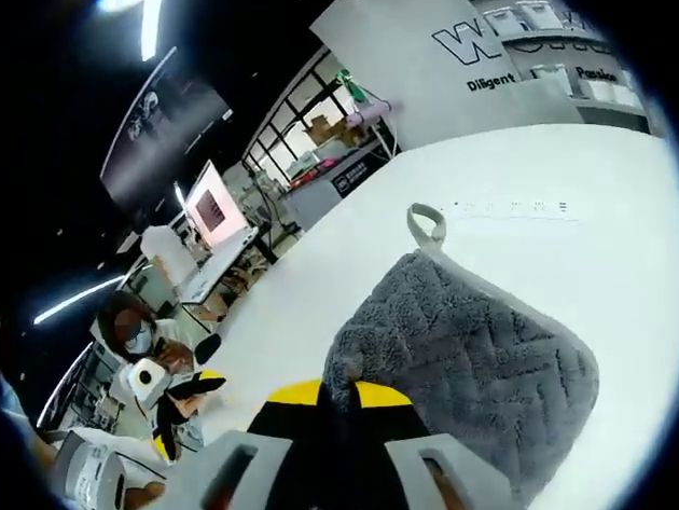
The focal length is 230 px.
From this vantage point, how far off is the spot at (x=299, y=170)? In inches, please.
107.1 in.

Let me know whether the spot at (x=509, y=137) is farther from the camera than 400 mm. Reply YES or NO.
YES.

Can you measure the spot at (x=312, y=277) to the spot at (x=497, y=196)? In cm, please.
40.1 cm.

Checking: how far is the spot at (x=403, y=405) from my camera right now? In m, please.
0.076 m.

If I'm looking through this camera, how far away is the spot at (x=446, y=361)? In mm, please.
99 mm.

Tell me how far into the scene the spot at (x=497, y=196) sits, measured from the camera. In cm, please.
32.3 cm.

